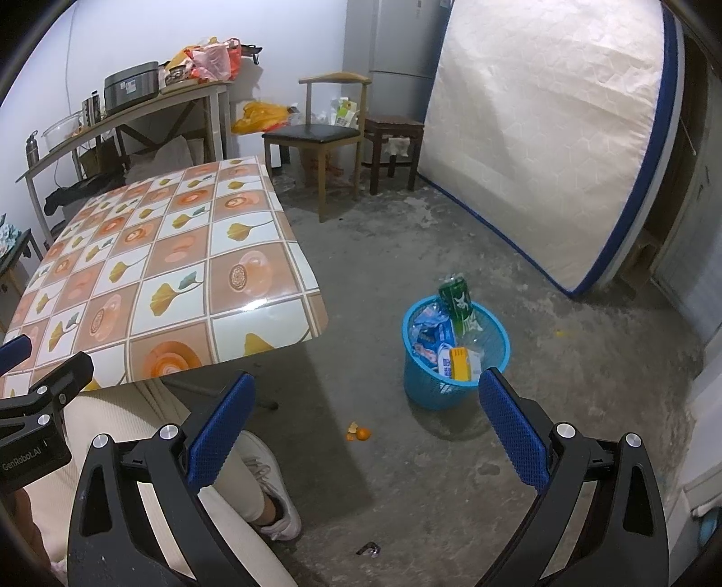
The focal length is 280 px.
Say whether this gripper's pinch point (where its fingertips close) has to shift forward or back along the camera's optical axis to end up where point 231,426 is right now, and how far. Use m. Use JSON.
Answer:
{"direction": "back", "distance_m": 0.049}

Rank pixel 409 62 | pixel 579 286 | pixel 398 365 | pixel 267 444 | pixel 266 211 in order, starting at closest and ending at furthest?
pixel 266 211, pixel 267 444, pixel 398 365, pixel 579 286, pixel 409 62

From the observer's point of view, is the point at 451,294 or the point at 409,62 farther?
the point at 409,62

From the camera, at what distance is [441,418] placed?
2.035 feet

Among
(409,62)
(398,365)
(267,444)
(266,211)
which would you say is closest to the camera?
(266,211)

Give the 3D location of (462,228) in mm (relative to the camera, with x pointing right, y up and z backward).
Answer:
(487, 349, -1305)

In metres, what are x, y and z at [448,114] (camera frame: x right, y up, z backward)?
(0.528, 1.164, -1.429)

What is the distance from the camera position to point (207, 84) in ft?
2.202

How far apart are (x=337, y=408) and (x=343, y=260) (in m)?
0.570

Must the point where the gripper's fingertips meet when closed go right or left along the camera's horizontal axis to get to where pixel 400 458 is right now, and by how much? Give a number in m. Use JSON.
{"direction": "right", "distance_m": 0.078}

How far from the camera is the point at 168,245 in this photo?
0.339 m

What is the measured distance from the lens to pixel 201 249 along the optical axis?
337mm

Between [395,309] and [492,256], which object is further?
[492,256]

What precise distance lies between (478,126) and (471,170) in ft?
0.887

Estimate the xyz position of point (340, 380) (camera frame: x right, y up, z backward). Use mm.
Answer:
(-64, -209, -681)

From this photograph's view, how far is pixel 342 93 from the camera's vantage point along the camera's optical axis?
1825 millimetres

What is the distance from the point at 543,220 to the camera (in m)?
1.050

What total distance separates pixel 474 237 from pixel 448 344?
33.82 inches

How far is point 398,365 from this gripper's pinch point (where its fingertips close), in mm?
620

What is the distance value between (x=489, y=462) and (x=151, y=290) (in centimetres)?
73.9

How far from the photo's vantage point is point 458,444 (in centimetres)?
57.1

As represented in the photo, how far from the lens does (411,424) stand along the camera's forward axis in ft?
1.997

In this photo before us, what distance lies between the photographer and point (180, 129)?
1.347m

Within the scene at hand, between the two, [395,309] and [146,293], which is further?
[395,309]

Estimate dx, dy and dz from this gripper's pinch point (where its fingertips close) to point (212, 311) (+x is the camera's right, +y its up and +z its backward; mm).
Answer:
(-162, 22, -131)

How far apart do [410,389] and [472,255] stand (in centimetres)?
73.3

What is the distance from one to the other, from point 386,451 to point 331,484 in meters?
0.147
